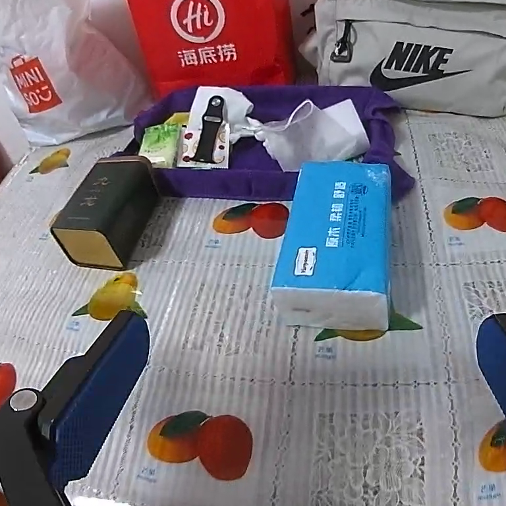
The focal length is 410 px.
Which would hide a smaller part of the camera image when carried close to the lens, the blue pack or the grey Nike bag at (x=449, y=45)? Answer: the blue pack
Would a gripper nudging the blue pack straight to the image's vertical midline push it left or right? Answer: left
